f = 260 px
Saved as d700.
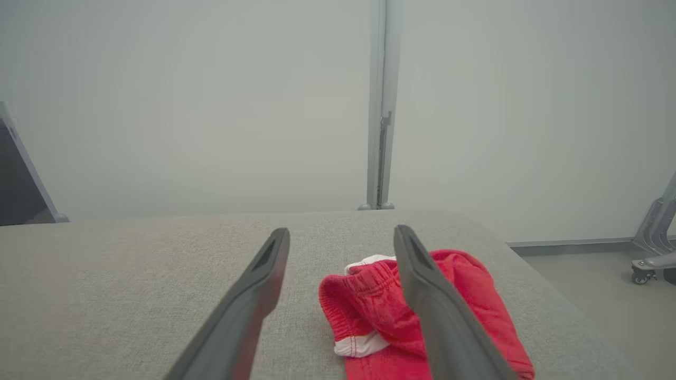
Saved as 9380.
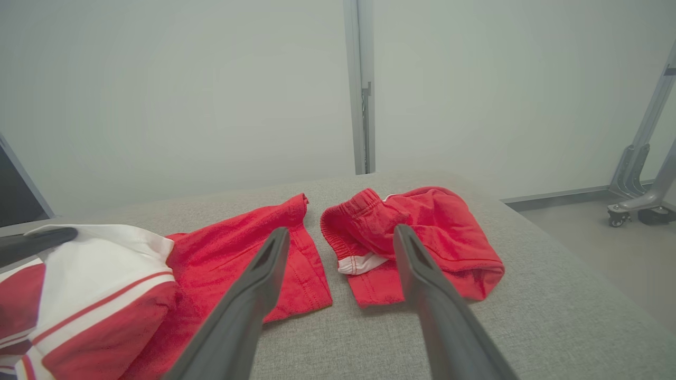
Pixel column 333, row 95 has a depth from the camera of seventy-two centimetres.
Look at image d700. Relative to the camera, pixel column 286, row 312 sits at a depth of twenty-six centimetres.
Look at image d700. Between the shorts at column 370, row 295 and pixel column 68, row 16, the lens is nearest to the shorts at column 370, row 295.
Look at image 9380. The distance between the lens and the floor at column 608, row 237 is eighty-nine centimetres.
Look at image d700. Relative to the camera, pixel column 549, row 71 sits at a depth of sixty-six centimetres.
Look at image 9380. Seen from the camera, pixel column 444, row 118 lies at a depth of seventy-nine centimetres.
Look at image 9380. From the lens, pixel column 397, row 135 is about seventy-nine centimetres away.
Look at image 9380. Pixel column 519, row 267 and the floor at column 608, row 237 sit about one hundred centimetres from each other.
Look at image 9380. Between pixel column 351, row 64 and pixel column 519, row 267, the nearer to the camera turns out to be pixel column 519, row 267.
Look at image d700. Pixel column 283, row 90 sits sixty-six centimetres from the camera.
